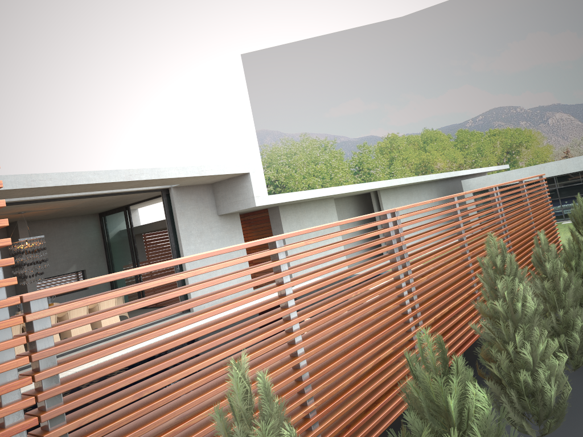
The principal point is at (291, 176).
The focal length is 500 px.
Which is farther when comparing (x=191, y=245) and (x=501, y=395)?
(x=191, y=245)

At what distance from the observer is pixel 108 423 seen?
2406mm

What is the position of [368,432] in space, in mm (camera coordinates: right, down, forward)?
(606, 2010, 3950)

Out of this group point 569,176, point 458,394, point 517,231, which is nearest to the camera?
point 458,394

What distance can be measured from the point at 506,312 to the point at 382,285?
1392mm

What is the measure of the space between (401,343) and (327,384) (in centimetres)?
121

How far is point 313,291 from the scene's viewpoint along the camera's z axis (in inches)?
487

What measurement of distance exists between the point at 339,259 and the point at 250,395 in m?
16.6

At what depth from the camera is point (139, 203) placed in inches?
638

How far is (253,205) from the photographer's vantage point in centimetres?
1336

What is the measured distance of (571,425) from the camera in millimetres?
5929

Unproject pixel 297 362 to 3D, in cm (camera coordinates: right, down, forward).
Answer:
(4, 128, 347)

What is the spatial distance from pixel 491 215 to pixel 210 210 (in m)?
8.42

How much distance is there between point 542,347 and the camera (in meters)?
4.57

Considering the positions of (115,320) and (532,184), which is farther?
(532,184)

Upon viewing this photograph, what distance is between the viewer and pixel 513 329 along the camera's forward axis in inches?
193

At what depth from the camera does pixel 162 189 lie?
1315cm

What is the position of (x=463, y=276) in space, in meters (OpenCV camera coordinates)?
(2.17, 1.26, 6.36)

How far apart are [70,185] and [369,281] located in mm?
6888

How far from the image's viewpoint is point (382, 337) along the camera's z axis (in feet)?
15.0

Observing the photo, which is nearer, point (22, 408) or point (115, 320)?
point (22, 408)

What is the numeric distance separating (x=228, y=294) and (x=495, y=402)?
329cm

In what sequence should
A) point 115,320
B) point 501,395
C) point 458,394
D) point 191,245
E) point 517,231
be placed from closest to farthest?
point 458,394 → point 501,395 → point 517,231 → point 115,320 → point 191,245
